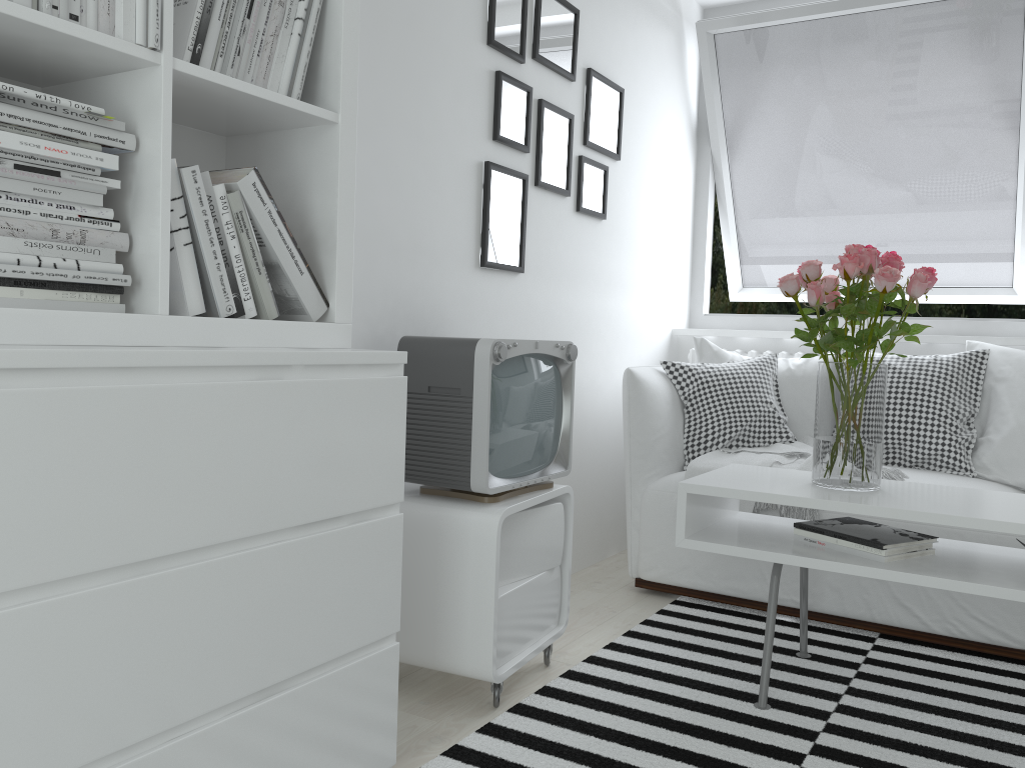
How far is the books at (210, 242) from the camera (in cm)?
144.4
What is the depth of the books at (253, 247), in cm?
153.1
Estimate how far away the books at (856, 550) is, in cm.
215.7
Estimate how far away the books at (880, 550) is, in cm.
216.0
